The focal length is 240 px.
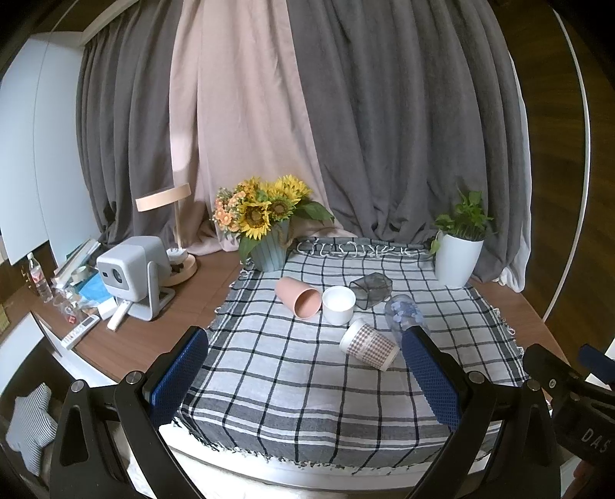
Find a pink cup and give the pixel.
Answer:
[298,302]

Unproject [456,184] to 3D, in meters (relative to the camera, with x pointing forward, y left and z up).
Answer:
(0.564, -0.445, 0.223)

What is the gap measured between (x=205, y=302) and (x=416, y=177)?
66.9 cm

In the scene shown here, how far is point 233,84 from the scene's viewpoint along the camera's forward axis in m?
0.54

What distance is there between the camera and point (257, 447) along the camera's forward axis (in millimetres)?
307

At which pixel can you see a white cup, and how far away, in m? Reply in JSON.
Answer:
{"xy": [338, 305], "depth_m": 0.453}

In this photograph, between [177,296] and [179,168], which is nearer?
[177,296]

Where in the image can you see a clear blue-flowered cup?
(404, 313)

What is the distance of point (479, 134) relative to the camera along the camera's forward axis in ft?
1.48

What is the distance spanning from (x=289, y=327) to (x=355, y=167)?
46.4 cm

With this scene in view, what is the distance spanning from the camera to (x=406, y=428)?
0.26 m

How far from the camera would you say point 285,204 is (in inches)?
21.96

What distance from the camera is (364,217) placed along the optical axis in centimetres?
71.6

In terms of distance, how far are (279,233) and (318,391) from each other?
415 millimetres

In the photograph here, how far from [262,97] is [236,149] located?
182 millimetres

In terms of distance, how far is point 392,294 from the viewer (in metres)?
0.57

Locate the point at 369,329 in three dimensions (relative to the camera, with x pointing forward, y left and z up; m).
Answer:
(0.384, -0.110, -0.118)

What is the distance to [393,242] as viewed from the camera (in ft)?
2.44

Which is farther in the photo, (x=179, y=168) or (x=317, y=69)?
(x=179, y=168)

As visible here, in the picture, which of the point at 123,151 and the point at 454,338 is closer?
the point at 454,338

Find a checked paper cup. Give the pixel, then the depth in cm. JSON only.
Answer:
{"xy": [368, 344], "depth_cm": 36.5}

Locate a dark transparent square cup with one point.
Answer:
[370, 289]
